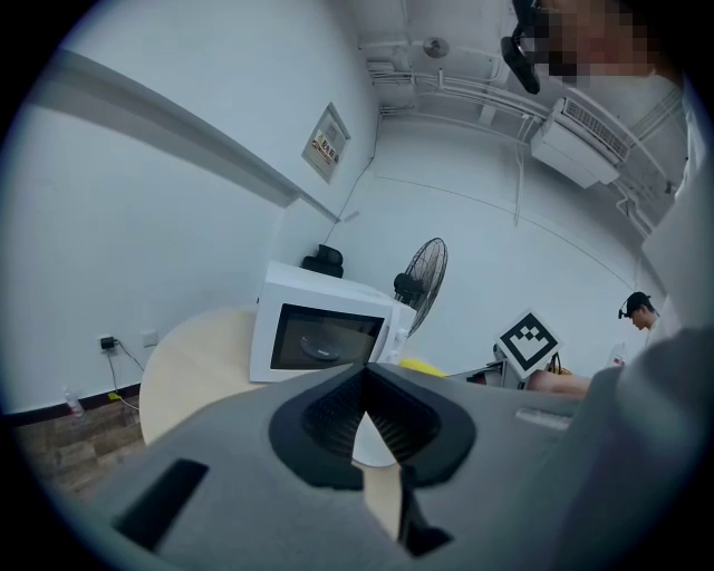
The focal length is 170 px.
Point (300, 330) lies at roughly 347 mm from the camera.
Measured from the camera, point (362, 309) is 408 mm away.
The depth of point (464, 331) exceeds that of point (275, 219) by 216 mm.
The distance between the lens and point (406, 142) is 1628 mm.
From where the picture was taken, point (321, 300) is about 351 mm away.
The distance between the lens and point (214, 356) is 336 mm.
